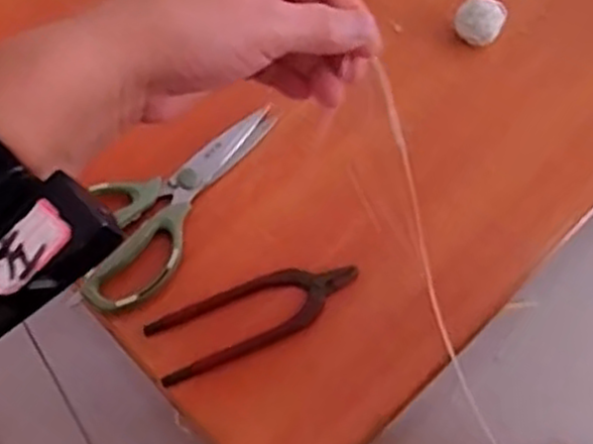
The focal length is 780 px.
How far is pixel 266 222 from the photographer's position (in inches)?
23.35

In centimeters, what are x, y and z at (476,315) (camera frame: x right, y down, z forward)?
(12.6, 6.6, 56.2)

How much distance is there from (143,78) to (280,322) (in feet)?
0.916

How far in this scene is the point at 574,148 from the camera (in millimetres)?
619

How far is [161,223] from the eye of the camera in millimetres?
576

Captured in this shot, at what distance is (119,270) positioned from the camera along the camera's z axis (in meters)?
0.564

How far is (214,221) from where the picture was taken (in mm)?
589

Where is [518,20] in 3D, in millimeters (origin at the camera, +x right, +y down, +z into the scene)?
(187, -170, 671)

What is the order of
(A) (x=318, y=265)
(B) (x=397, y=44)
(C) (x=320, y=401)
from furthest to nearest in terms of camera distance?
(B) (x=397, y=44) > (A) (x=318, y=265) > (C) (x=320, y=401)

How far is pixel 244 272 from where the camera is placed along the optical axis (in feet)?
1.885

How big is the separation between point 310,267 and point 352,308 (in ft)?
0.148

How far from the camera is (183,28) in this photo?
31.3 cm

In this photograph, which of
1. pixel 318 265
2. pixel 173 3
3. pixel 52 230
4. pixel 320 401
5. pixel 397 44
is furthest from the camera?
pixel 397 44

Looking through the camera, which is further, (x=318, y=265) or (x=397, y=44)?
(x=397, y=44)

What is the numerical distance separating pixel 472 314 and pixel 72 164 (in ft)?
1.105

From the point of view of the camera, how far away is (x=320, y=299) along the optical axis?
0.557 m

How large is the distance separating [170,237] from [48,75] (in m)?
0.291

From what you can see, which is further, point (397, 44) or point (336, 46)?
point (397, 44)

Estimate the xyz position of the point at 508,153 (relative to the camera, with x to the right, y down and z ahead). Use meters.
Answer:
(0.165, -0.053, 0.619)

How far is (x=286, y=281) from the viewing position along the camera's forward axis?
0.564 meters

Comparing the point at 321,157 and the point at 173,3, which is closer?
the point at 173,3

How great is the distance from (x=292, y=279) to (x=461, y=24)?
0.258m

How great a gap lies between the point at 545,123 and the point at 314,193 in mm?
193
